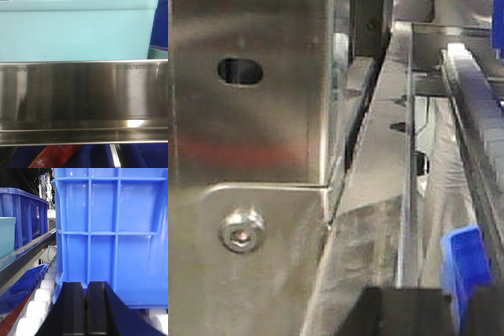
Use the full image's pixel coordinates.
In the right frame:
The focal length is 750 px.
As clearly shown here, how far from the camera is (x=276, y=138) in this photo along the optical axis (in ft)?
0.766

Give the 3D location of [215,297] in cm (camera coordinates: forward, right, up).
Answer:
(25.3, -3.8, -4.1)

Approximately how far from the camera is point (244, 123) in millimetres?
231

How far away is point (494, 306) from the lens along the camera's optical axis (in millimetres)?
101

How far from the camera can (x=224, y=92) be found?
22.6cm

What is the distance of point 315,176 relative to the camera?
24.1 cm

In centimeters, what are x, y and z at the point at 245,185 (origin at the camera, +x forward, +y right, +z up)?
(24.0, -2.8, -0.5)

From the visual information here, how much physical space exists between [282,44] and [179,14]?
1.14 inches

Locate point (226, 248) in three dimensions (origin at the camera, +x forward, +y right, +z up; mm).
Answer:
(247, -34, -25)

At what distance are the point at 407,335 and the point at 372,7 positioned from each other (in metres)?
0.723

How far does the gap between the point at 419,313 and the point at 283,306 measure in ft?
0.507

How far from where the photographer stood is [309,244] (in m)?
0.247

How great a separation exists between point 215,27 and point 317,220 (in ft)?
0.227

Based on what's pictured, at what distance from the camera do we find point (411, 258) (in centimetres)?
23.5

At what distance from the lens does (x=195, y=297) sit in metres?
0.253

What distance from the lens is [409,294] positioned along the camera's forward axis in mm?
110

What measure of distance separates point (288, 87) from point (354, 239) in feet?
0.165
